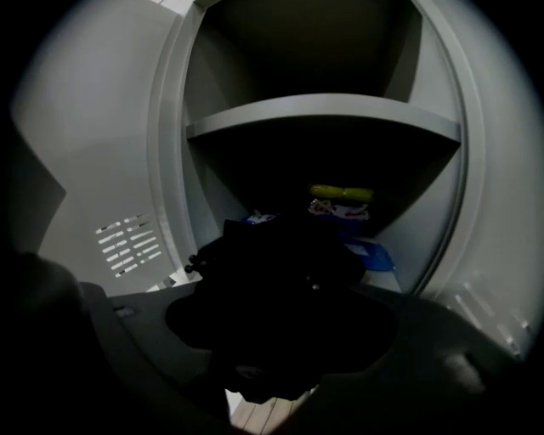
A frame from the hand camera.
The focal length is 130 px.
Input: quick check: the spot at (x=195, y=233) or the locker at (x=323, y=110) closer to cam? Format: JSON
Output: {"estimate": "locker at (x=323, y=110)"}
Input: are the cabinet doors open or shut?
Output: Open
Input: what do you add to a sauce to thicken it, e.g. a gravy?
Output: Cornstarch or flour
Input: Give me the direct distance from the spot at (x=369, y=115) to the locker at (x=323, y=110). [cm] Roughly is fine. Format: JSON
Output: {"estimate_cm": 4}
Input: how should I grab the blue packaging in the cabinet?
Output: Grip it gently, since it looks like soft packaging that could crush or tear.
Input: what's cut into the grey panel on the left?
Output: It has rows of short, slanted vent slots.
